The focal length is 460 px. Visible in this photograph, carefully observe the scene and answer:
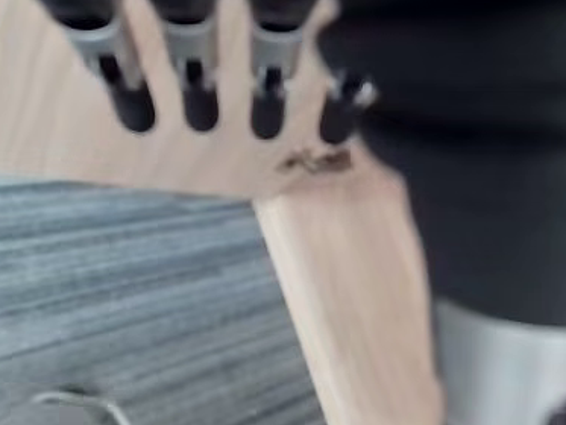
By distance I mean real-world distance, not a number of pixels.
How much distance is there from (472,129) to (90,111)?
392 mm

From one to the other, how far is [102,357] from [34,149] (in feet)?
0.783

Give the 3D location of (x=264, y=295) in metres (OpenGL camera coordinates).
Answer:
(-0.027, -0.116, -0.647)

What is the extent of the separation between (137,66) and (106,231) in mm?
477

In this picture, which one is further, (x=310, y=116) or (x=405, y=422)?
(x=405, y=422)

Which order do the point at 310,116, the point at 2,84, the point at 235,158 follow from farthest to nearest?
the point at 235,158 → the point at 310,116 → the point at 2,84

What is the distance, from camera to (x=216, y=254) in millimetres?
630

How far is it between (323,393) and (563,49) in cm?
63.8

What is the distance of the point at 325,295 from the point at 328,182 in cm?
16.0

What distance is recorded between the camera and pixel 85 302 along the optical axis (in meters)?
0.520

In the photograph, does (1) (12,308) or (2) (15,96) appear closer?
(2) (15,96)

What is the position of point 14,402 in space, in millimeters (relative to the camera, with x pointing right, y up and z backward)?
(-271, -191, -447)

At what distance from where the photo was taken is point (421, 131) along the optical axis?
5.1cm

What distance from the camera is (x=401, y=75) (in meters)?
0.051

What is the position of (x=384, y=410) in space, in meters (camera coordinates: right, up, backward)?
(0.133, -0.261, -0.604)

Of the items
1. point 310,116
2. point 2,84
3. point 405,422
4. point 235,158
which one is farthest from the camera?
point 405,422

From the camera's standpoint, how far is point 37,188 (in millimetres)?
540

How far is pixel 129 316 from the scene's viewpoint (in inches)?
21.21

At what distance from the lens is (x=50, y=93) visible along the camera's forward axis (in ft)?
1.168

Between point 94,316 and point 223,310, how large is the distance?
0.538 ft

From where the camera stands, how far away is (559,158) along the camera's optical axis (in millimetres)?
43

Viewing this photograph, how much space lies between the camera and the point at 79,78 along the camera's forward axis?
342mm

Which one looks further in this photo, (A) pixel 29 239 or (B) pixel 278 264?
(B) pixel 278 264
